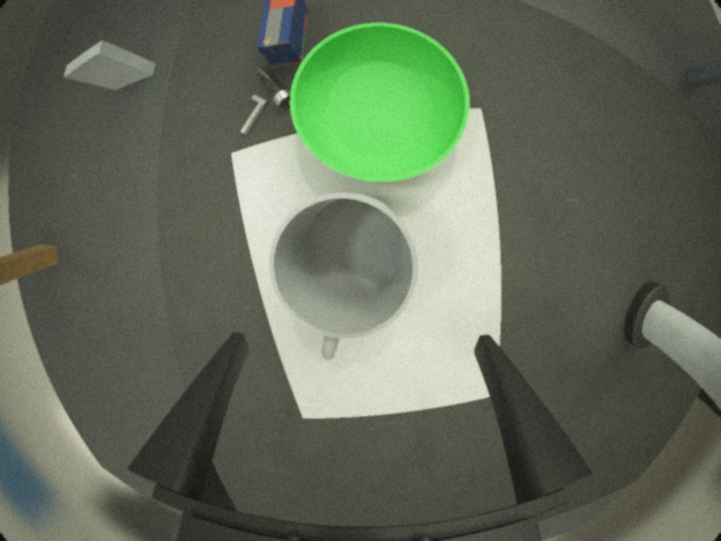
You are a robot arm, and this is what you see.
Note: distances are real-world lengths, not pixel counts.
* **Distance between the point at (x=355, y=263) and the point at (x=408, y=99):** 0.143 metres
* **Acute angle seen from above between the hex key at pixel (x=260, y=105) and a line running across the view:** 55°
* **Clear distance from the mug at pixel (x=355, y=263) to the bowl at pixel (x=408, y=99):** 0.010 metres
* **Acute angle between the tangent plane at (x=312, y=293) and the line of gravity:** 0°
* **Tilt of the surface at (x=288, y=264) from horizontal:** 90°
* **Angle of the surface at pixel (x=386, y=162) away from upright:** 54°
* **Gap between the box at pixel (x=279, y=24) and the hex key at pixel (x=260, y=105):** 0.030 metres
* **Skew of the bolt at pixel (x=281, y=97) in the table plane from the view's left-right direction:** 54°
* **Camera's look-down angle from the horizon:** 74°
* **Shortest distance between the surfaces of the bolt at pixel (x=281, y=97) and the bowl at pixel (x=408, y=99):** 0.019 metres
